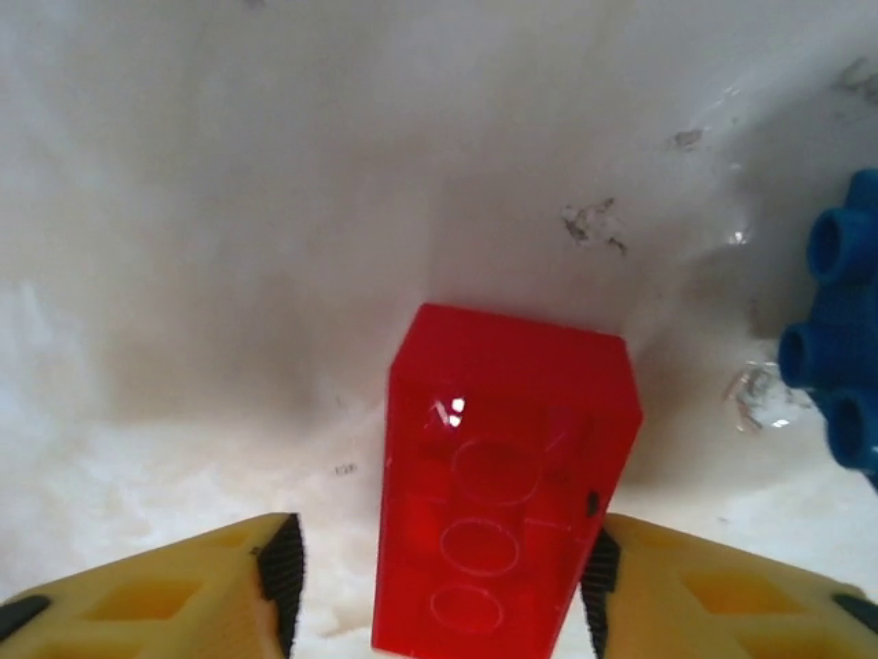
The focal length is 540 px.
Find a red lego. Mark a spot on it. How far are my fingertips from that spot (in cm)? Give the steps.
Where the fingertips would meet: at (442, 539), depth ≈ 9.3 cm
Red lego: at (513, 412), depth ≈ 6.8 cm
Forward = object depth - fingertip depth = 6.8 - 9.3 = -2.5 cm
Right of the fingertips ≈ 0.9 cm
Down from the fingertips ≈ -2.6 cm
Distance = sqrt(forward^2 + right^2 + down^2) = sqrt((-2.5)^2 + 0.9^2 + (-2.6)^2) = 3.7 cm
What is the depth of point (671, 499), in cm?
9.9
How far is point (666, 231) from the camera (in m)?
0.076
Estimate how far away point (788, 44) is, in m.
0.063
